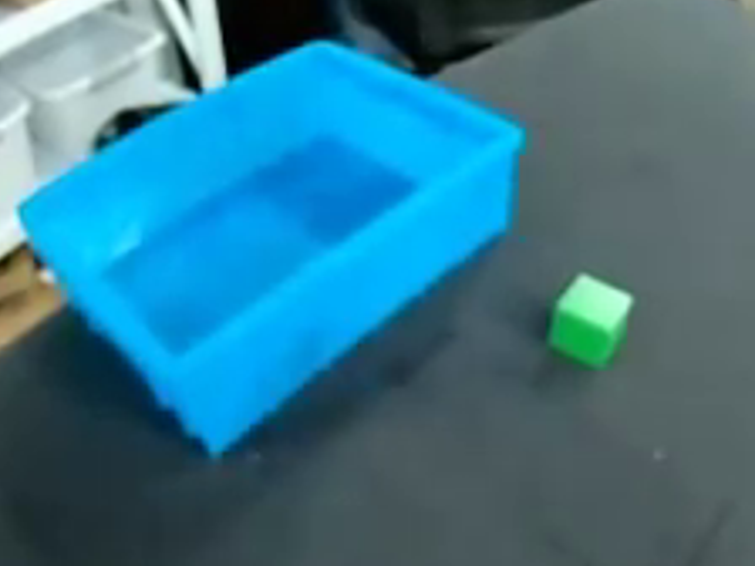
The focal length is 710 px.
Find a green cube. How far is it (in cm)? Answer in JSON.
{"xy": [588, 328], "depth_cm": 34.3}
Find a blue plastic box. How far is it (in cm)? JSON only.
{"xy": [271, 217], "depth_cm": 41.9}
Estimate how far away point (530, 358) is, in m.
0.360
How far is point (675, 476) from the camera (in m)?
0.317
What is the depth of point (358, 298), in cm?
33.9
